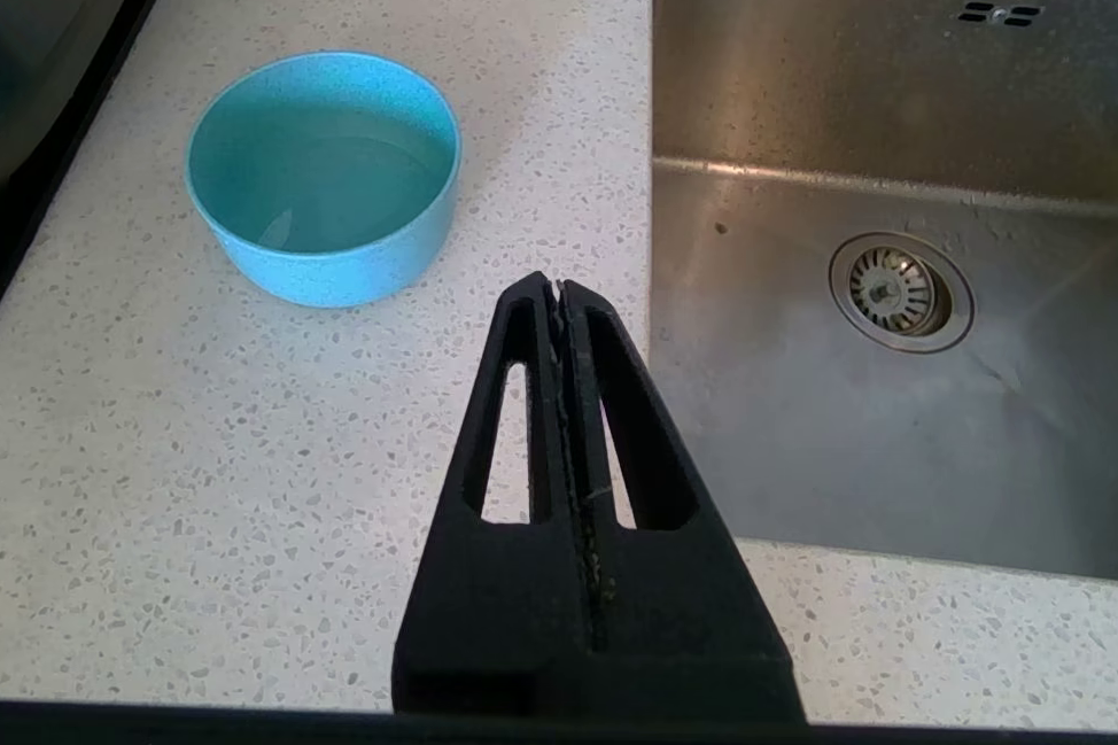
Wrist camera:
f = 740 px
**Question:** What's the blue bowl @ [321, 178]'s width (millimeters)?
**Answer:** In reality, the blue bowl @ [321, 178] is 111 mm wide.

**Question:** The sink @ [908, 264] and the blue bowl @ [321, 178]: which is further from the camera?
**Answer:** As for the sink @ [908, 264] and the blue bowl @ [321, 178], the farther away is the sink.

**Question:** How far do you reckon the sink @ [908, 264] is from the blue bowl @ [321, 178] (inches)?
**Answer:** In the real scene, the sink @ [908, 264] and the blue bowl @ [321, 178] are separated by 15.6 in, point to point.

